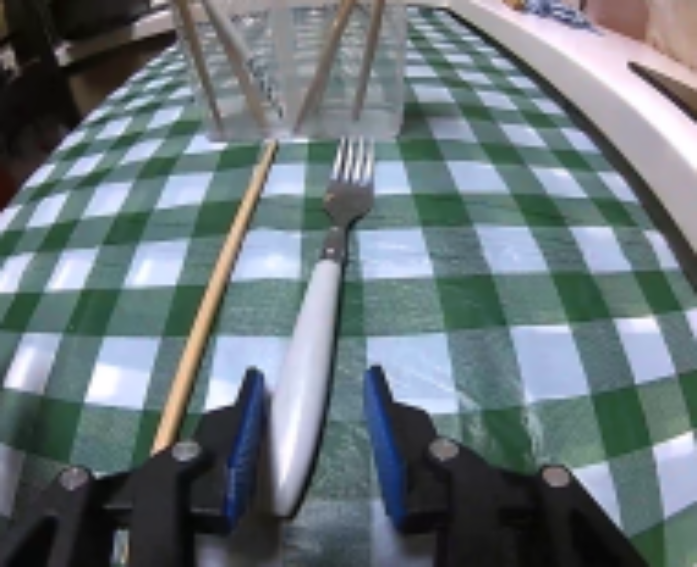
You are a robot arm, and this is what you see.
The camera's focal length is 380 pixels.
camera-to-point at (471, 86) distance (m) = 0.305
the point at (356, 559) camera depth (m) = 0.093
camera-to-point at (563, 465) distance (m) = 0.107
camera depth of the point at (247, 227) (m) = 0.184
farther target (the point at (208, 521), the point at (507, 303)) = point at (507, 303)
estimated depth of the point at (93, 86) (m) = 0.615
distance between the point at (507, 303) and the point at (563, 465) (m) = 0.071
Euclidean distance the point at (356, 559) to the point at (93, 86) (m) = 0.926
